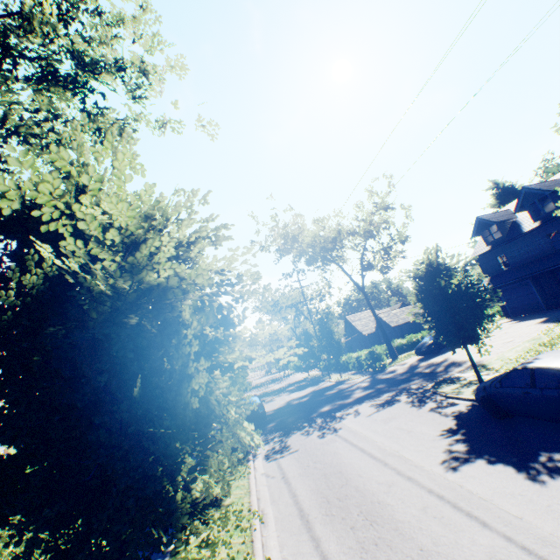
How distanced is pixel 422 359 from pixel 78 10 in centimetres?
2751

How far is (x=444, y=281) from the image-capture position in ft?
40.6

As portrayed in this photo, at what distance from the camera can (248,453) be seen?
1248cm

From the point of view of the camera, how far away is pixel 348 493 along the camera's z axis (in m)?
7.09

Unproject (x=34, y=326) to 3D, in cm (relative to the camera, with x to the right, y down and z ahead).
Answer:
(-188, 36, 215)

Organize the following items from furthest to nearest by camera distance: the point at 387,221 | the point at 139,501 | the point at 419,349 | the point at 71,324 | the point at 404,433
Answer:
1. the point at 387,221
2. the point at 419,349
3. the point at 404,433
4. the point at 71,324
5. the point at 139,501

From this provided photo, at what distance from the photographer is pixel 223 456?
450 cm

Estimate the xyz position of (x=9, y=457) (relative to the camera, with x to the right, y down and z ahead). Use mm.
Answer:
(-2271, 1486, 2348)

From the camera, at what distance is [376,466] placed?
26.3 feet

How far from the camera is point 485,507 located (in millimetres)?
5223

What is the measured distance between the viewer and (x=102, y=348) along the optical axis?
8.23 feet

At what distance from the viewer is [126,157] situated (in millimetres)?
2229

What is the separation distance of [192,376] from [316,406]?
1794cm

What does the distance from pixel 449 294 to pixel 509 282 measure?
20.4 m

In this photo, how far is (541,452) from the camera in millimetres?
6359

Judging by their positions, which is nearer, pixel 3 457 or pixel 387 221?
pixel 3 457

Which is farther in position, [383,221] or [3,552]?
[383,221]

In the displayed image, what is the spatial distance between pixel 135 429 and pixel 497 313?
4885 centimetres

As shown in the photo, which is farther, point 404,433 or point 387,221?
point 387,221

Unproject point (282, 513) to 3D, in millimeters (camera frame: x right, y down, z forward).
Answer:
(56, 5931, 7121)

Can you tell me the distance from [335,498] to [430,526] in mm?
2514

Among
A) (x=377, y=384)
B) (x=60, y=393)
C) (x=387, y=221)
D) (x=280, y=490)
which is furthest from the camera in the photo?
(x=387, y=221)

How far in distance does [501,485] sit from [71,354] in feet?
26.0
